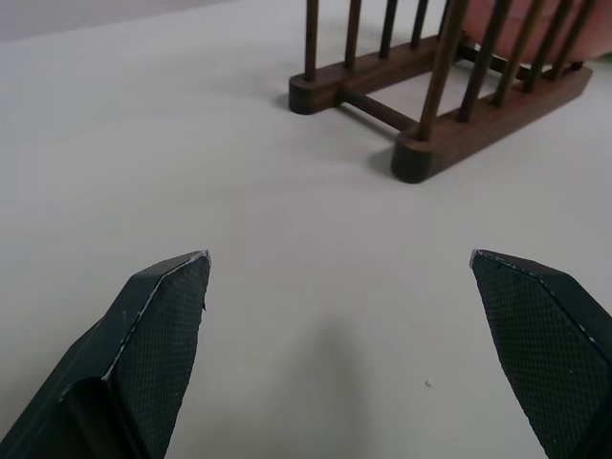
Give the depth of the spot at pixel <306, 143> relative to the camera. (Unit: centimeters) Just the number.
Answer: 23.4
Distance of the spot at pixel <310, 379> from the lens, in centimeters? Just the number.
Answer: 12.4
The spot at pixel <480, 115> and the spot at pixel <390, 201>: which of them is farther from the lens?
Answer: spot at pixel <480, 115>
